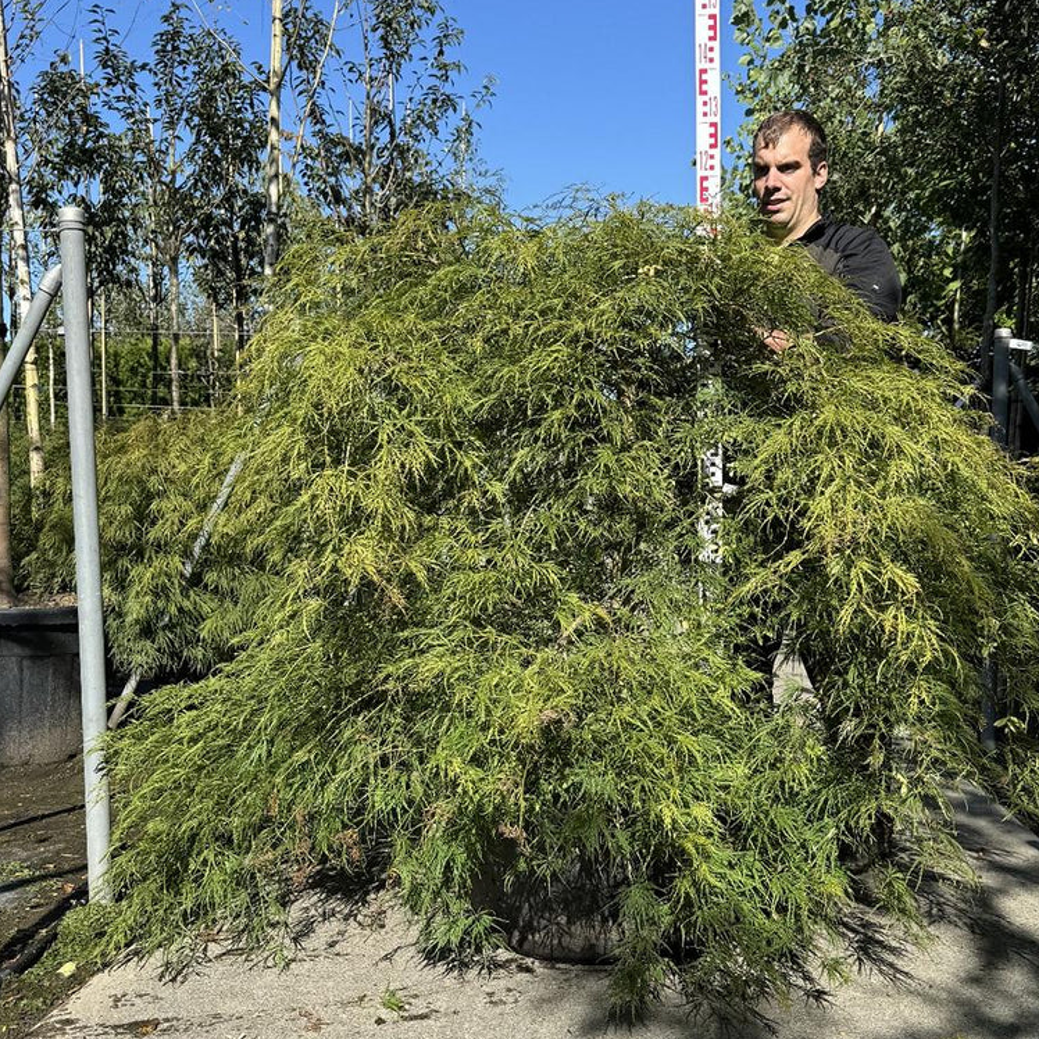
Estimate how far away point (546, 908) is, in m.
3.092
